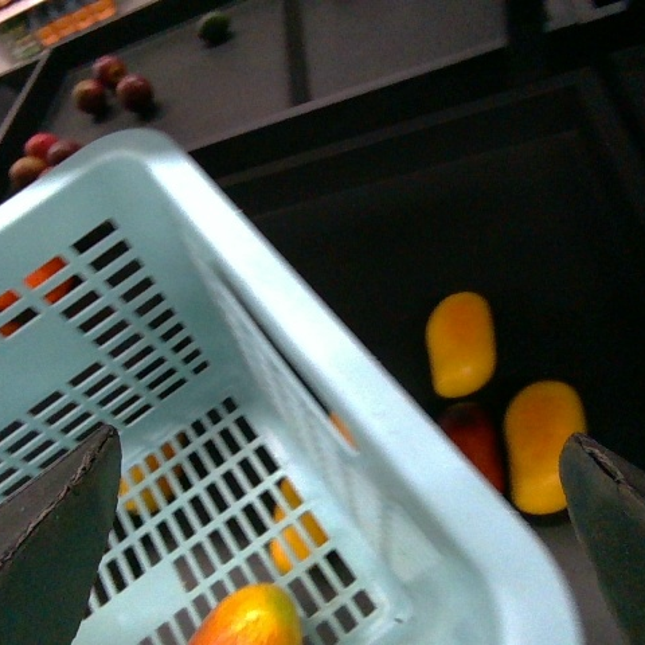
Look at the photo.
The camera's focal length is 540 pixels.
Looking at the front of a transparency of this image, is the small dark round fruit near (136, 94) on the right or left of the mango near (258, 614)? Left.
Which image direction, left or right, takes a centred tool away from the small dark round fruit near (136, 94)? Right.
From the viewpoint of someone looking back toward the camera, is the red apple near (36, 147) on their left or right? Right.
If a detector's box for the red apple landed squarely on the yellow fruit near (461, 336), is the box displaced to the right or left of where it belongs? Right.
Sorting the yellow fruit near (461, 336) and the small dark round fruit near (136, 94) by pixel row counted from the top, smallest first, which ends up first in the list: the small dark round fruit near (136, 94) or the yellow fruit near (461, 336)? The small dark round fruit.
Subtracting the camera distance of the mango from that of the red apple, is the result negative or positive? Positive.
